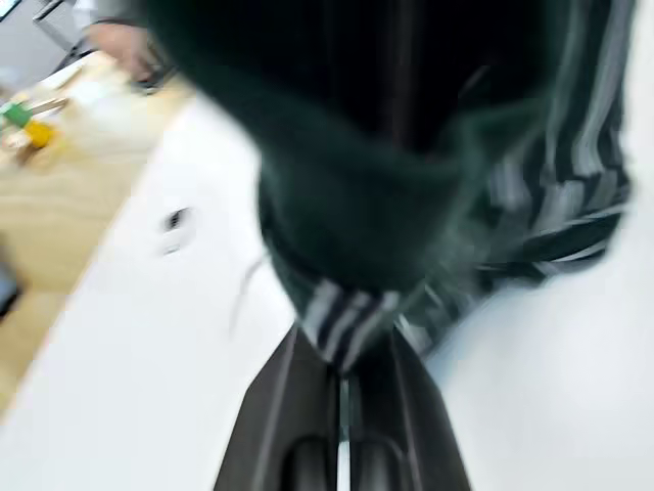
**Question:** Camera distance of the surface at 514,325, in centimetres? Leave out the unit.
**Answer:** 15.5

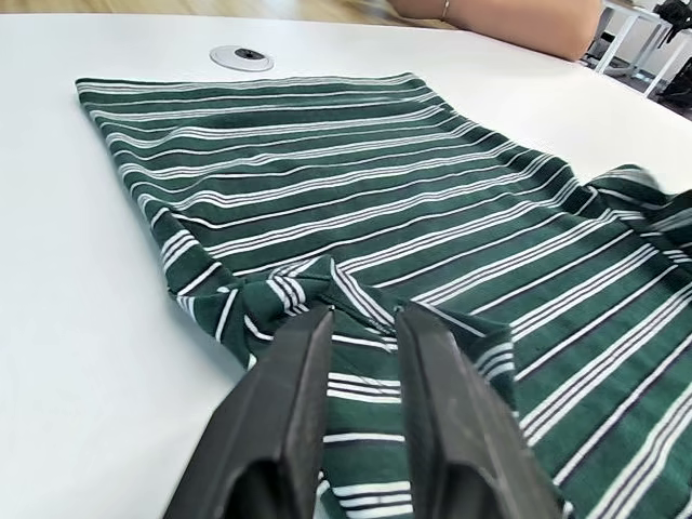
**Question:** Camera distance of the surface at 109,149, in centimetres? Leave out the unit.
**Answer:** 19.3

